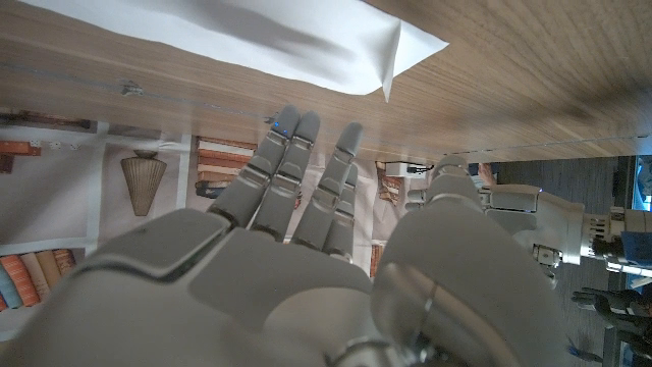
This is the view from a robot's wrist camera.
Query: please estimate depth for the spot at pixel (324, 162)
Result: approximately 71.4 cm
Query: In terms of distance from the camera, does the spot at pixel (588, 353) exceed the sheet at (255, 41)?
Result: yes
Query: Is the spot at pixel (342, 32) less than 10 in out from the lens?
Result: yes
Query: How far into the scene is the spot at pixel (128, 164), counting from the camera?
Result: approximately 48.9 cm
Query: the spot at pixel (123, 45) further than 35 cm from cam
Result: no
